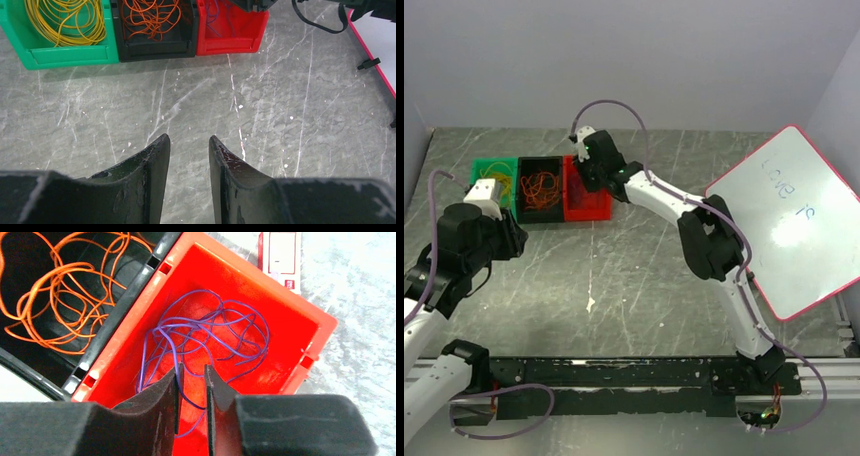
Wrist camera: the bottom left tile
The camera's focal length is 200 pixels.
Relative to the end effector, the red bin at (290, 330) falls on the right.
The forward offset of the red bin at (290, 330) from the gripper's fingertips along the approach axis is 1.1 inches.
